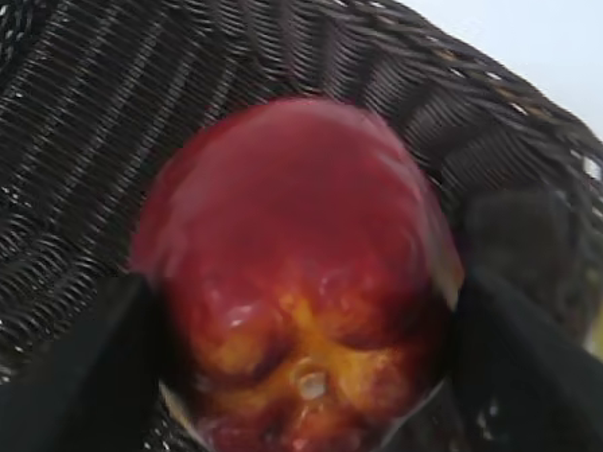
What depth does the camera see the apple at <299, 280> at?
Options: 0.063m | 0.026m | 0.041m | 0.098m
0.098m
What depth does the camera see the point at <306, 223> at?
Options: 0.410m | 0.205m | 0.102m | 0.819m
0.102m
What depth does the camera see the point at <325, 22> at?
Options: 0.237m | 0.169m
0.237m
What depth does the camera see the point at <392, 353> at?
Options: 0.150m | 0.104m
0.104m
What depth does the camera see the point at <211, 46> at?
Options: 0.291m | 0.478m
0.291m
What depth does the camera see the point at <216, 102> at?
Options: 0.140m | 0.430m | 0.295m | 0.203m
0.295m
